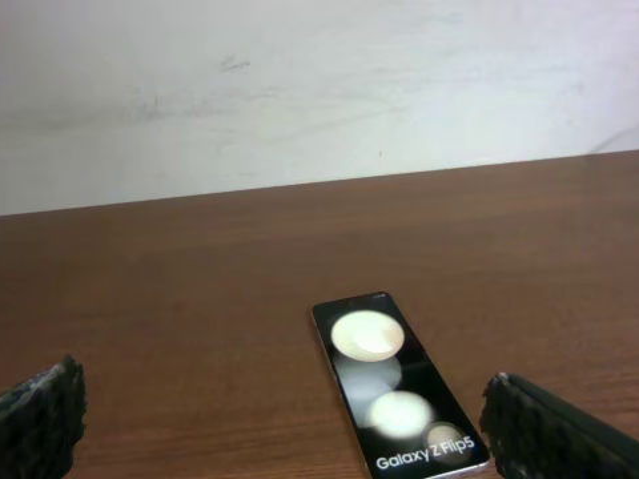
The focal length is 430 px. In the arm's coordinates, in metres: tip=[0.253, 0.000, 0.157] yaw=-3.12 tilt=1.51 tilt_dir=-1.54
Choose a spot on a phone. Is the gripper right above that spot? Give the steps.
Phone: pixel (421, 443)
Where the gripper would land: below the image
Error right in the image ≈ 0.059 m
Error up in the image ≈ 0.100 m
Image right, in the arm's axes = (cos(yaw), sin(yaw)) = (cos(-3.12), sin(-3.12)) = (-1.000, -0.022)
Image up, in the arm's axes = (-sin(yaw), cos(yaw)) = (0.022, -1.000)
Move = error right × image right + error up × image up = 0.059 × (-1.000, -0.022) + 0.100 × (0.022, -1.000) = (-0.057, -0.101) m
Target = tip + move = (0.253, 0.000) + (-0.057, -0.101) = (0.196, -0.101) m
Length of the move = √((-0.057)² + (-0.101)²) = 0.116 m
Lined up (within 0.02 m)? 0.116 ≥ 0.02, so no
